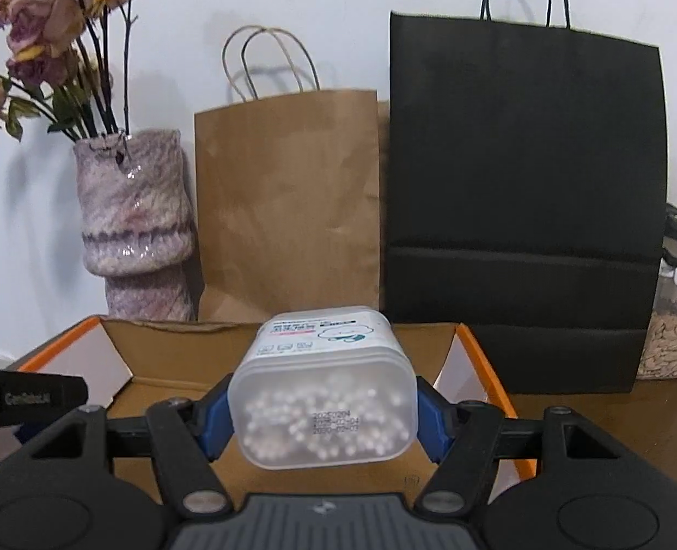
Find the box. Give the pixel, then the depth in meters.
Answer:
(161, 373), 0.349 meters

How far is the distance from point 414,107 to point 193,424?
11.37 inches

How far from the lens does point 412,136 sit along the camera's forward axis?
0.309m

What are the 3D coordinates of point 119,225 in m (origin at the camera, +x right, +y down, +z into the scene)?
(-0.219, -0.051, 0.363)

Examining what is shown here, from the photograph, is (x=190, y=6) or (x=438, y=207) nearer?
(x=438, y=207)

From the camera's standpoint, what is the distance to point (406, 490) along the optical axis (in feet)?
0.774

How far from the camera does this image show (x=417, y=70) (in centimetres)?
29.5

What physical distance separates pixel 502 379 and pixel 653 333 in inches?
6.81

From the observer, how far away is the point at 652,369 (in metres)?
0.321

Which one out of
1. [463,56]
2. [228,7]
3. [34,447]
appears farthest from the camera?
[228,7]

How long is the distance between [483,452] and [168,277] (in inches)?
16.35

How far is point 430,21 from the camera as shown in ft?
0.932

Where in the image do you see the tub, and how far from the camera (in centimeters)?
(324, 395), 10.9 centimeters

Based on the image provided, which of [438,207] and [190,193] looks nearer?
[438,207]

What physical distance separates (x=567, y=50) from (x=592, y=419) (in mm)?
315

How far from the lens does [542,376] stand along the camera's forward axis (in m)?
0.329

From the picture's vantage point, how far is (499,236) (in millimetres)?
314

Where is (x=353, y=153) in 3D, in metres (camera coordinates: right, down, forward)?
(0.014, -0.113, 0.368)

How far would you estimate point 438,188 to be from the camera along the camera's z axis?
0.315 meters
